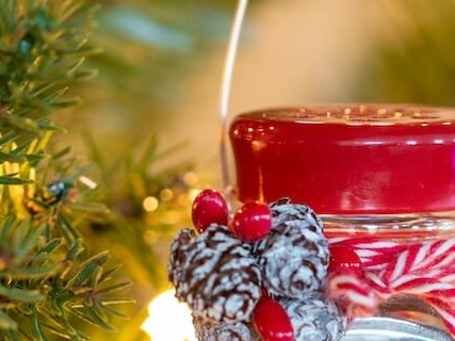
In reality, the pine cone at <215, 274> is 1.7 cm wide.
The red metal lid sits 26.4 cm from the camera.
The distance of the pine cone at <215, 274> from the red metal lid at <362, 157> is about 3.0 cm.
